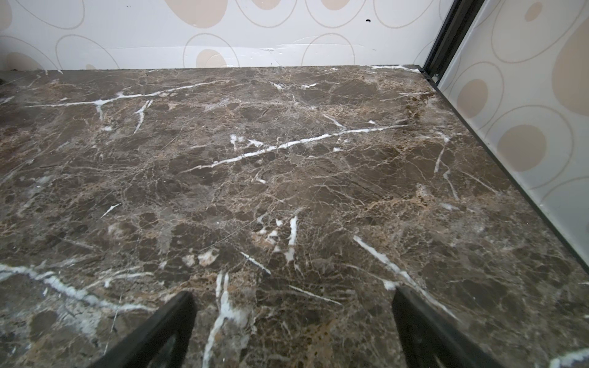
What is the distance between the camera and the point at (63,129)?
approx. 10.2 in
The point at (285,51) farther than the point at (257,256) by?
approx. 8.5 in
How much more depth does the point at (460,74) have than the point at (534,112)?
approx. 4.2 in
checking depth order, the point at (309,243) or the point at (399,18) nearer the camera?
the point at (309,243)
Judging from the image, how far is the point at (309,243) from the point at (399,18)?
approx. 15.6 in
